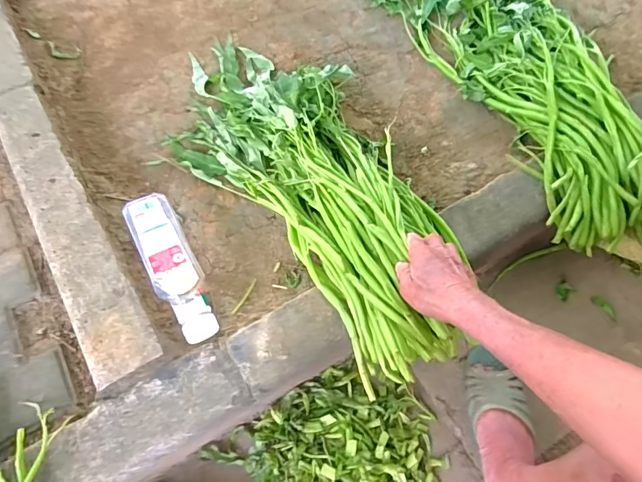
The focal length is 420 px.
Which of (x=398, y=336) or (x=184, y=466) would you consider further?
(x=184, y=466)

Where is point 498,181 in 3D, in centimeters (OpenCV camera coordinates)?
(26.1, -8.7, 61.1)

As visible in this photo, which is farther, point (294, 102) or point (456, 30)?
point (456, 30)

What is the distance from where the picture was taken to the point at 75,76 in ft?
2.472

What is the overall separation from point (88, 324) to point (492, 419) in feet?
1.731

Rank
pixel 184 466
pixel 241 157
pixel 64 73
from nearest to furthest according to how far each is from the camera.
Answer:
pixel 184 466 → pixel 241 157 → pixel 64 73

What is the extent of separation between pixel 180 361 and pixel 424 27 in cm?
68.7

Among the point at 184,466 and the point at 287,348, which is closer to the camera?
the point at 287,348

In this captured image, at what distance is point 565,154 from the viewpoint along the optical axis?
1.915 feet

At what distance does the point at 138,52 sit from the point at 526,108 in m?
0.672

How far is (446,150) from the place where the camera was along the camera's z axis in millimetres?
671

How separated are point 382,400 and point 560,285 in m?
0.341

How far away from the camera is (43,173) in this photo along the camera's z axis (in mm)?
623

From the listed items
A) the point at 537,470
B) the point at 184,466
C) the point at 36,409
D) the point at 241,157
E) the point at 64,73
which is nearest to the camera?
the point at 537,470

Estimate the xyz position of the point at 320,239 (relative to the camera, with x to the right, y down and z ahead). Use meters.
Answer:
(0.000, -0.001, 0.545)

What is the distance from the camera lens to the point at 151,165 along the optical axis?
0.665 metres

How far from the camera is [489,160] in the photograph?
0.659 meters

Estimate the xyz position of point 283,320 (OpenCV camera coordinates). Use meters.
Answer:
(-0.047, 0.101, 0.540)

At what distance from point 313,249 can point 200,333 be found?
0.573ft

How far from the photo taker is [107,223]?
0.619 m

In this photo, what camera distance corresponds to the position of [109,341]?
525mm

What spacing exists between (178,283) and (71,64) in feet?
1.582

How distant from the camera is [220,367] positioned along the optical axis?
51.8 cm
